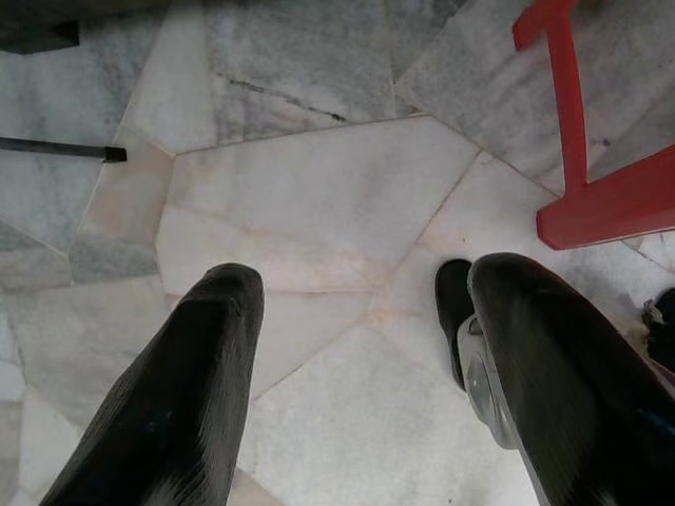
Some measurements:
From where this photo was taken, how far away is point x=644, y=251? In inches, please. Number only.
23.7
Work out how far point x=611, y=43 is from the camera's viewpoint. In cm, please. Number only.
59.8
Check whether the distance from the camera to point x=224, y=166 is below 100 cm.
yep
